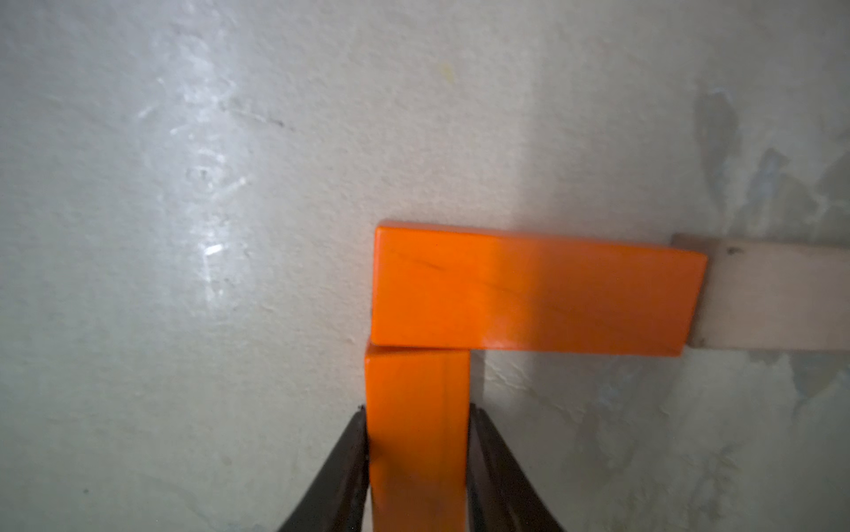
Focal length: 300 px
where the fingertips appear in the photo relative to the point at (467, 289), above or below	Below
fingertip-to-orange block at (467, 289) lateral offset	Right: 0.011 m
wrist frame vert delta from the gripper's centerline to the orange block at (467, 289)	Up: 0.048 m
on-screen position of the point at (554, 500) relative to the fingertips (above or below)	Below
